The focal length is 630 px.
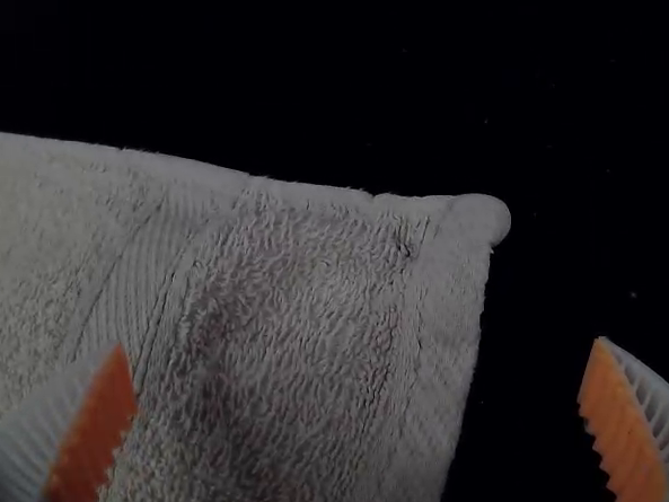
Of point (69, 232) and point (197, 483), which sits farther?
point (69, 232)

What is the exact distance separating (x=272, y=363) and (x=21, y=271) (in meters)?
0.080

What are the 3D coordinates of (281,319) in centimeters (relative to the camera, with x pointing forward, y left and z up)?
(12.8, 1.1, -1.4)

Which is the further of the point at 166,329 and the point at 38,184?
the point at 38,184

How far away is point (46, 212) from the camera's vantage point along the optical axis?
157 mm

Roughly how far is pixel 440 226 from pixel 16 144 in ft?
0.445

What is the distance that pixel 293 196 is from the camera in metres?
0.140

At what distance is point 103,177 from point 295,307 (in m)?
0.069

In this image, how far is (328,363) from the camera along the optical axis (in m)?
0.122

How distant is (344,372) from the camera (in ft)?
0.397

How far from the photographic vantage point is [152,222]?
14.7cm

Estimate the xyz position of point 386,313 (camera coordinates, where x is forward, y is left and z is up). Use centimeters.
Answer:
(12.4, -1.0, -1.2)

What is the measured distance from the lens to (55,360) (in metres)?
0.137

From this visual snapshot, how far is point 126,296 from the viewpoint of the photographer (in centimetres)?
14.0

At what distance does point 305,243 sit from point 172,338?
0.036 m

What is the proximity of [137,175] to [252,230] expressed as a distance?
3.9cm

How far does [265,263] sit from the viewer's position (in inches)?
5.30

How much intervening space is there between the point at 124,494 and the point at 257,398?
0.128ft

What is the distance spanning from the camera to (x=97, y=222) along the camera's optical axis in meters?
0.151

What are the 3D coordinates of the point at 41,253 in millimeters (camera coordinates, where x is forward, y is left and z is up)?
(152, 80, 0)

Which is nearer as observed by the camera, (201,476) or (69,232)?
(201,476)
